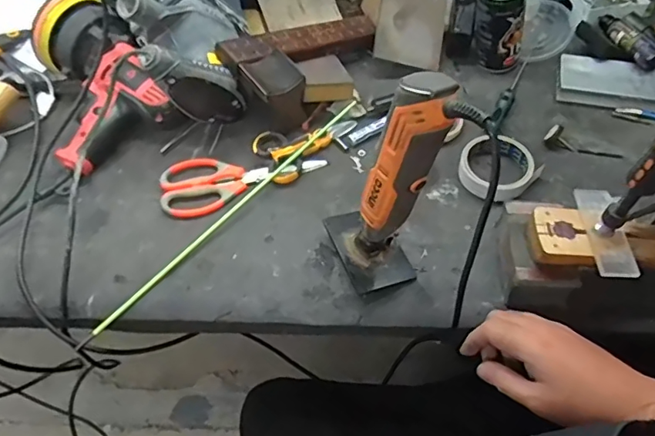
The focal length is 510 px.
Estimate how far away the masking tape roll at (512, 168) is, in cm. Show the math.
Edges: (457, 168), (543, 168)
Physical size across the view ≈ 10.7 cm
Apparent size = 543 − 457 = 86 px
Distance = focal length × physical size / apparent size = 510 × 10.7 / 86 = 63.5 cm
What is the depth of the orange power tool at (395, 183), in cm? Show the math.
Edges: (449, 75), (354, 288)
Physical size across the view ≈ 22.3 cm
Apparent size = √((449 − 354)² + (288 − 75)²) = 233 px
Distance = focal length × physical size / apparent size = 510 × 22.3 / 233 = 48.8 cm
